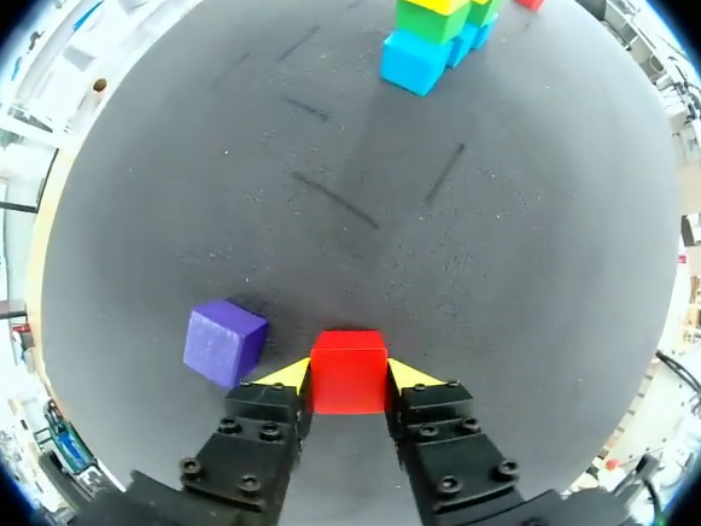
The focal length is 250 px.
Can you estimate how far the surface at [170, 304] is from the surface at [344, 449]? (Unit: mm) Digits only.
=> 136
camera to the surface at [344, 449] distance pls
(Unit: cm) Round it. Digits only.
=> 12
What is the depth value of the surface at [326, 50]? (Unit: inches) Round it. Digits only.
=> 5
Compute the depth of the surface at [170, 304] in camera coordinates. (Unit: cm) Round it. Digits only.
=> 13
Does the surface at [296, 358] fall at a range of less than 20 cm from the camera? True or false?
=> true
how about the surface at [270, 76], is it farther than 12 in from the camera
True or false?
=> false
